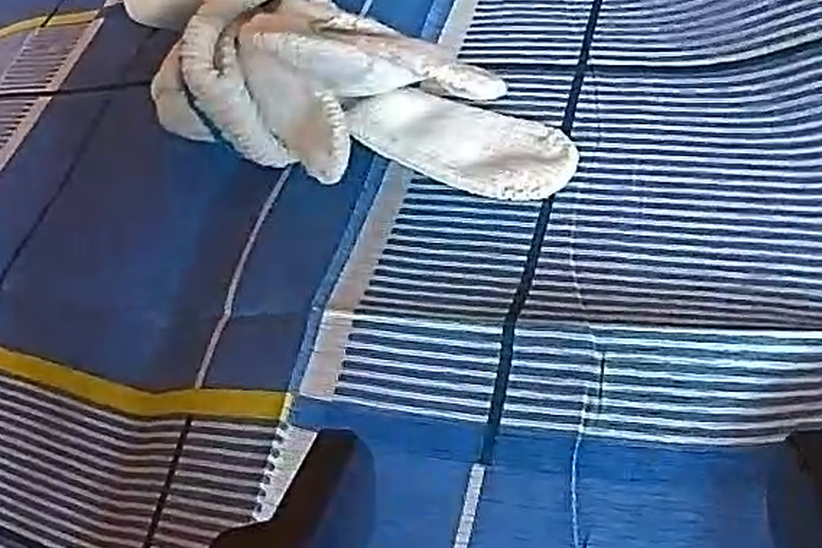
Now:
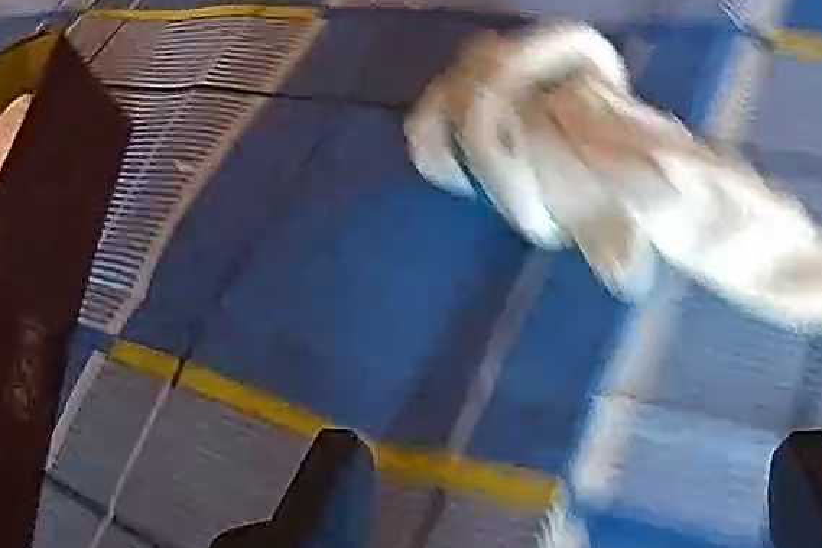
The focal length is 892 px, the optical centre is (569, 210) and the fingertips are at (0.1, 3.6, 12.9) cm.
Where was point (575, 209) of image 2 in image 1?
[286, 120]
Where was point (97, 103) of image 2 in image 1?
out of view
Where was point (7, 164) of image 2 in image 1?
out of view
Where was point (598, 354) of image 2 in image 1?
[322, 269]
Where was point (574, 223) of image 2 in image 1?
[287, 133]
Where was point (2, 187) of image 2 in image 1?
out of view
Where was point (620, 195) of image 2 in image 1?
[326, 98]
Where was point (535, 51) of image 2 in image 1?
out of view
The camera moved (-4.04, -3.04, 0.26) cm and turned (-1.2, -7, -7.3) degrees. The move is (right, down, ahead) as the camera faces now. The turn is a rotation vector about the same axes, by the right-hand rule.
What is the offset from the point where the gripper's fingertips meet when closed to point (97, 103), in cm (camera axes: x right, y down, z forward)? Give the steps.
Same point in image 1: out of view, so can't triangulate
Depth ≈ 30.7 cm
Right of the camera ≈ -18.2 cm
Down from the camera ≈ -4.1 cm
Offset = (right, down, depth) - fingertips = (-18.2, -4.1, 30.7) - (0.1, 3.6, 12.9) = (-18.3, -7.7, 17.8) cm
Between the fingers? no
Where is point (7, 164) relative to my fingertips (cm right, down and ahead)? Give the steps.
Same point in image 1: out of view, so can't triangulate
Depth ≈ 24.7 cm
Right of the camera ≈ -18.2 cm
Down from the camera ≈ -1.5 cm
Offset = (right, down, depth) - fingertips = (-18.2, -1.5, 24.7) - (0.1, 3.6, 12.9) = (-18.3, -5.1, 11.8) cm
Between the fingers? no
